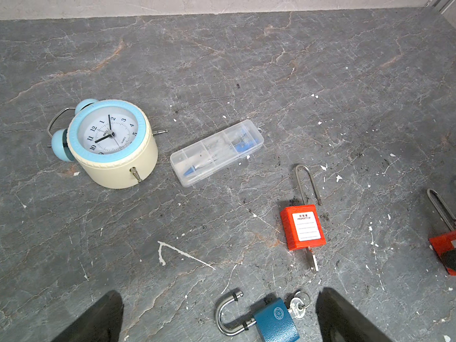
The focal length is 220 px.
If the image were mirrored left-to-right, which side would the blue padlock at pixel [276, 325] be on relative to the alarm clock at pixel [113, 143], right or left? Left.
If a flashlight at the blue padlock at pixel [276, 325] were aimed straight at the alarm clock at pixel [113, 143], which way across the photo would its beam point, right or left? Left.
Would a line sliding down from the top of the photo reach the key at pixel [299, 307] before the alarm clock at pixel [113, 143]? No.
